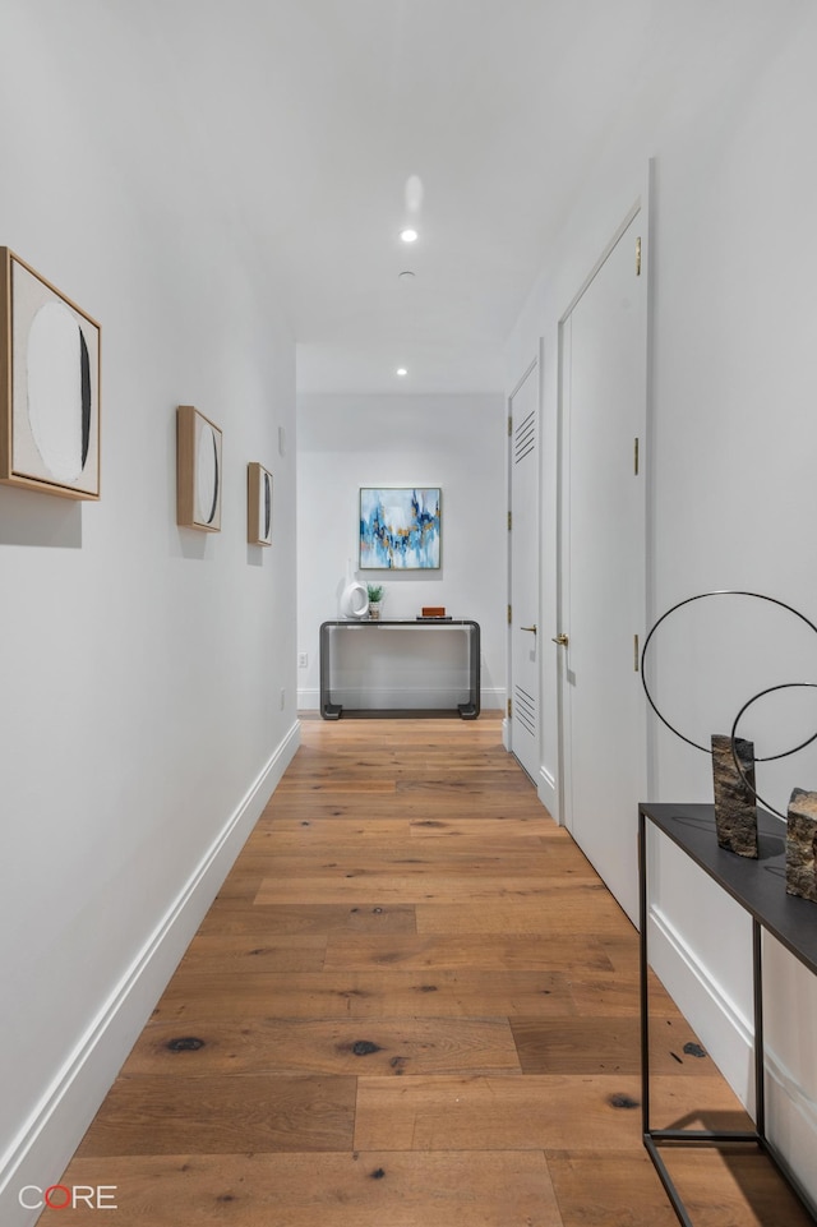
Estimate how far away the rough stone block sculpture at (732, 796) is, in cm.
106.6
